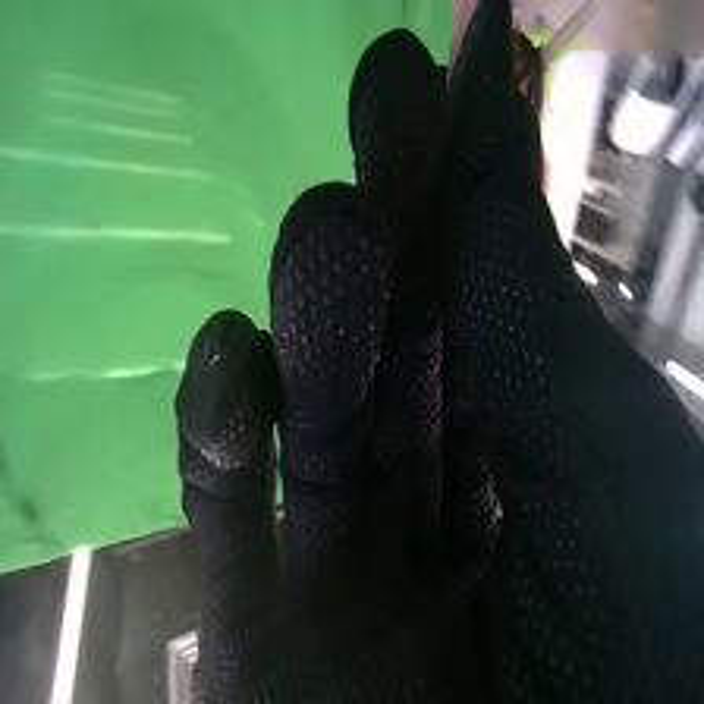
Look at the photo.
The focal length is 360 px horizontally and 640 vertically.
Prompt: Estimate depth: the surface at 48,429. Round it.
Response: It's 106 centimetres away.

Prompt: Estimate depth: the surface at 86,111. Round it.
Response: It's 90 centimetres away.

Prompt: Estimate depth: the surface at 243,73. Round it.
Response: It's 101 centimetres away.

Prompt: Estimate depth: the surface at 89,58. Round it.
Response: It's 88 centimetres away.

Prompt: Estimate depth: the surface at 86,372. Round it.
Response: It's 106 centimetres away.

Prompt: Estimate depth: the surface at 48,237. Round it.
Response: It's 94 centimetres away.

